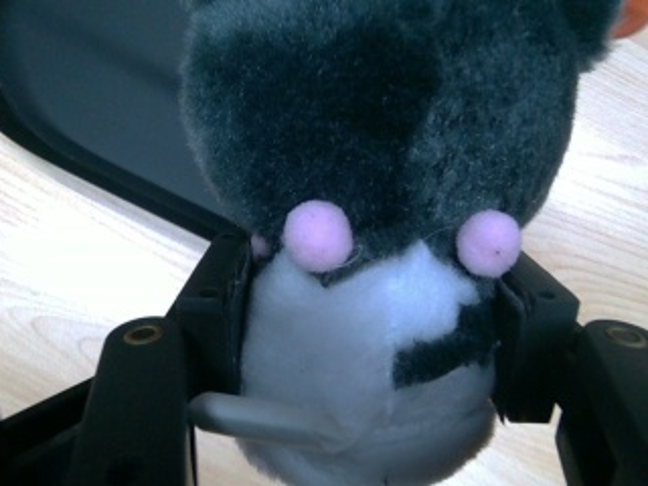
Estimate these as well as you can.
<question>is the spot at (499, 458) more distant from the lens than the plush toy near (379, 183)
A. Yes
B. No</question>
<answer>A. Yes</answer>
